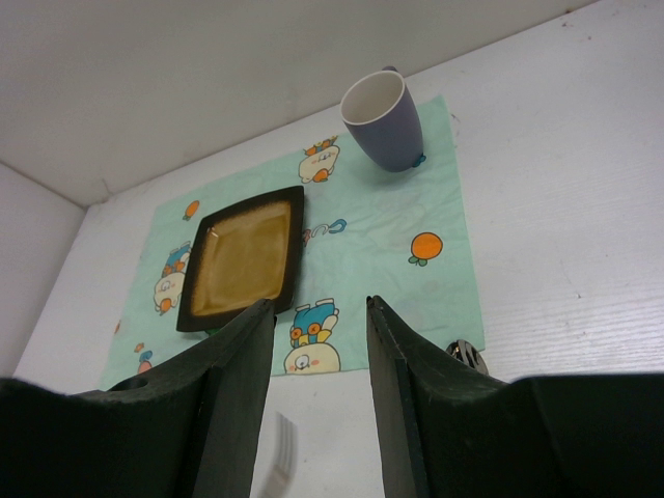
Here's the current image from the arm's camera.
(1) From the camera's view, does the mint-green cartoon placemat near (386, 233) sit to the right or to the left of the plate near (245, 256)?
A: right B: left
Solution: A
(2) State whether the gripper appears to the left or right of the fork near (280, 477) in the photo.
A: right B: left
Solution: A
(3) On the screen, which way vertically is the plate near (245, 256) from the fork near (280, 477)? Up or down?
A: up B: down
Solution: A
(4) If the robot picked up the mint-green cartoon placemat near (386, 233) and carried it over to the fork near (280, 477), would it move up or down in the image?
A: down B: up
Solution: A
